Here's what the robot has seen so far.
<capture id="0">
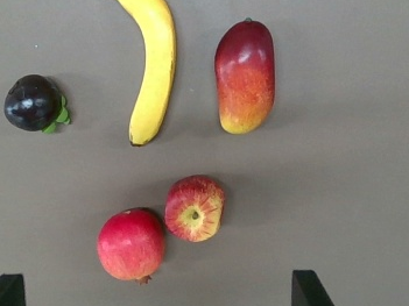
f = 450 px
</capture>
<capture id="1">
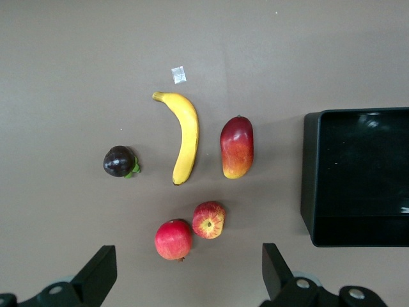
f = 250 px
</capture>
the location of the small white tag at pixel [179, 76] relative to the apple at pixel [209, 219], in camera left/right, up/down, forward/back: 2.3 inches left, 11.0 inches up and 0.4 inches forward
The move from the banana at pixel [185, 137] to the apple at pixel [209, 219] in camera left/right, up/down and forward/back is 1.8 inches right, 6.2 inches down and 0.1 inches forward.
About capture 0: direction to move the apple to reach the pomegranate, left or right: left
